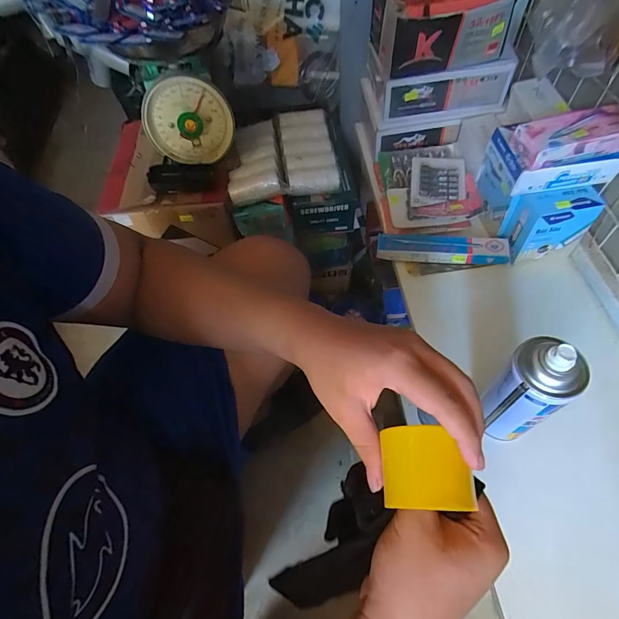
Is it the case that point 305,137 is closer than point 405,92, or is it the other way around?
point 405,92

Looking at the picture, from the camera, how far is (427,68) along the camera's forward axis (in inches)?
24.35

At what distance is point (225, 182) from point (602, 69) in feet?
1.905

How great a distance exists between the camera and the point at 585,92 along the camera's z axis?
0.541 meters

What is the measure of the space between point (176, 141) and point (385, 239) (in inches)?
15.46

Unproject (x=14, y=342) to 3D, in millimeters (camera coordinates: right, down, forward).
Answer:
(-184, 21, 235)

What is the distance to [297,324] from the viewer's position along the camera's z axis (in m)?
0.309

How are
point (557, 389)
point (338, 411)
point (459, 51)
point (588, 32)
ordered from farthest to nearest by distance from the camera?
point (459, 51)
point (588, 32)
point (557, 389)
point (338, 411)

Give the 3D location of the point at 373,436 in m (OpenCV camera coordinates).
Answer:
(0.049, 0.096, 0.272)

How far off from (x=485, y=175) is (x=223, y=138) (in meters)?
0.460

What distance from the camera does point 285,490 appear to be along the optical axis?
798 mm

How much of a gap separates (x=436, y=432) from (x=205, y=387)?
28.2 centimetres

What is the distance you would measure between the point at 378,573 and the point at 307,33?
0.921 metres

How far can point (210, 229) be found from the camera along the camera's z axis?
67.2cm

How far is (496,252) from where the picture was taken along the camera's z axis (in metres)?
0.572

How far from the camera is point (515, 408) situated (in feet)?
1.224

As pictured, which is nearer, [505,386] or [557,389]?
[557,389]

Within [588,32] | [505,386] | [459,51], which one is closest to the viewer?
[505,386]

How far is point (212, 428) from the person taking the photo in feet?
1.393

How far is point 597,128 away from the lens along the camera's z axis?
480 mm

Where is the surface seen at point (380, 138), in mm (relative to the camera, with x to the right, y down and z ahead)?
(141, -333, 719)

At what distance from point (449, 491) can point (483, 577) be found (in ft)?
0.213

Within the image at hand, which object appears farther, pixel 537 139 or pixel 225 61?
pixel 225 61
